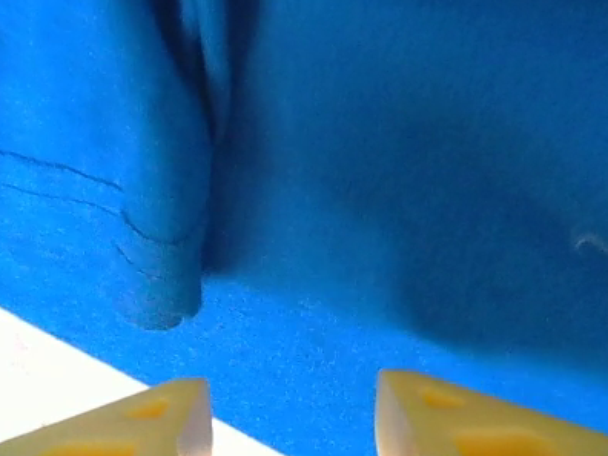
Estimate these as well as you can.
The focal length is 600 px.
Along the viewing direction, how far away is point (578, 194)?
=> Roughly 8.5 cm.
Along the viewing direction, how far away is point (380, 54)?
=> Roughly 8.1 cm.
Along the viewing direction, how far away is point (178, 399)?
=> Roughly 8.3 cm.
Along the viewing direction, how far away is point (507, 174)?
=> Roughly 8.6 cm.
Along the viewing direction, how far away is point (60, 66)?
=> Roughly 9.4 cm.
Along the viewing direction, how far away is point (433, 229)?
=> Roughly 9.5 cm.
